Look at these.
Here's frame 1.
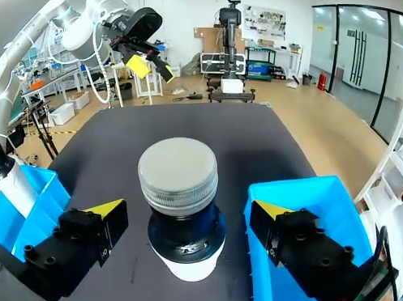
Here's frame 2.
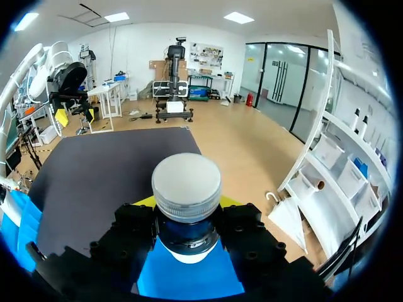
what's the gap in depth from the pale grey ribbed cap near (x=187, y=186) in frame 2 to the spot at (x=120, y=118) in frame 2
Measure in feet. 7.8ft behind.
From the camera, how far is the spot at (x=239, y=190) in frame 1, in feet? Its depth is about 1.0ft.
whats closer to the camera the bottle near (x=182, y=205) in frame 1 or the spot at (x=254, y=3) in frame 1 The bottle near (x=182, y=205) in frame 1 is nearer.
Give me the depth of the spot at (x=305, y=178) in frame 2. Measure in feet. Depth: 2.8ft.
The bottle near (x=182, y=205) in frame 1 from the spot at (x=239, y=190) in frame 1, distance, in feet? Somewhere around 0.8ft.
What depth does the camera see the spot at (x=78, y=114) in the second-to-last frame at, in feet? Depth: 7.7ft.
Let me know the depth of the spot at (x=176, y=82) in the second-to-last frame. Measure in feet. The spot at (x=176, y=82) in the second-to-last frame sits about 11.0ft away.
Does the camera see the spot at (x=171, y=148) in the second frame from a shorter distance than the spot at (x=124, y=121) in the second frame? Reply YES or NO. YES
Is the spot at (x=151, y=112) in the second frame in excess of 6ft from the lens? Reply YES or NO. YES
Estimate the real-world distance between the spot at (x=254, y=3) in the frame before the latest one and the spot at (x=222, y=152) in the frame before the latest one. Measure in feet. approx 14.4ft
